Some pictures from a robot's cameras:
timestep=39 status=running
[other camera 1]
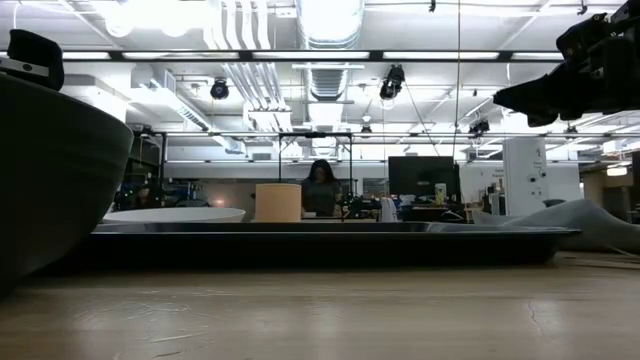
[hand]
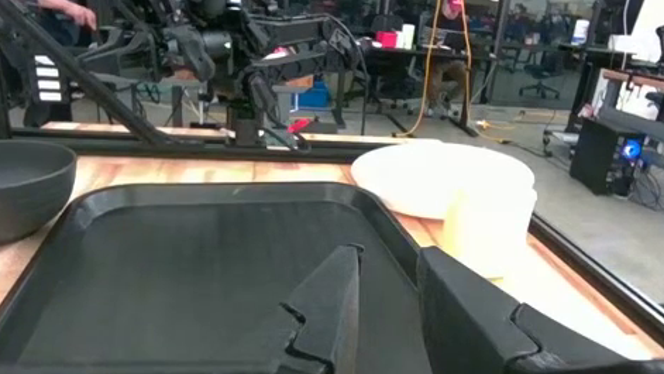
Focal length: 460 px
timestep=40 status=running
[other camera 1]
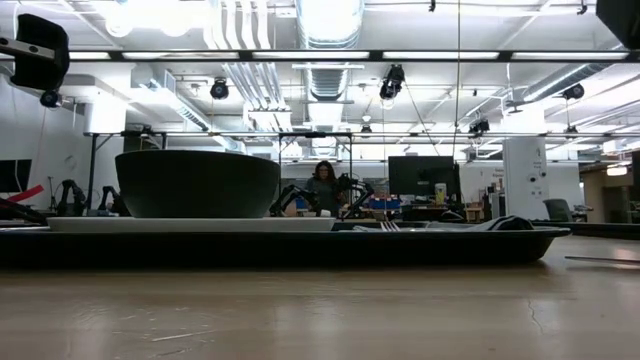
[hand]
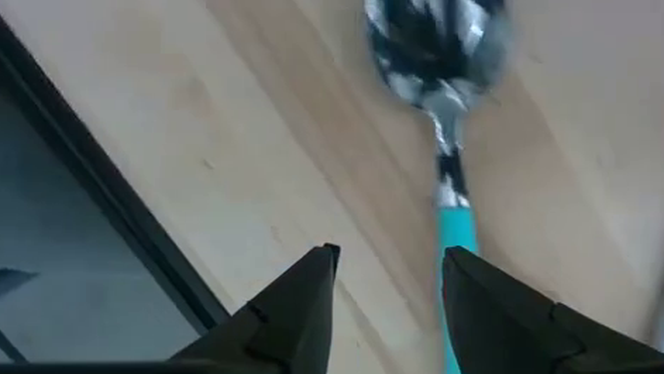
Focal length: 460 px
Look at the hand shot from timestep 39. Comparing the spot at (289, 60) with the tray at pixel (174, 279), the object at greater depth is the spot at (289, 60).
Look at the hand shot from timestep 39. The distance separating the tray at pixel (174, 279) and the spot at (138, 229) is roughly 113 millimeters.
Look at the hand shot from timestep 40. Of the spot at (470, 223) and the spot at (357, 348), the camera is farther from the spot at (357, 348).
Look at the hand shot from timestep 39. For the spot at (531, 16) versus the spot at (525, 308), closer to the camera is the spot at (525, 308).
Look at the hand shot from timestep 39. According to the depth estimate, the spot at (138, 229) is 500 millimeters from the camera.
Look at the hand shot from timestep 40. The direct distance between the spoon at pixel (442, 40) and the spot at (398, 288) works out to 87 millimeters.
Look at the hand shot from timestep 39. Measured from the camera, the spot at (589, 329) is 384 millimeters away.
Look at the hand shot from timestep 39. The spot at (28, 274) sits 367 millimeters from the camera.
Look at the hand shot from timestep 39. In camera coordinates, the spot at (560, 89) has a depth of 4575 millimeters.
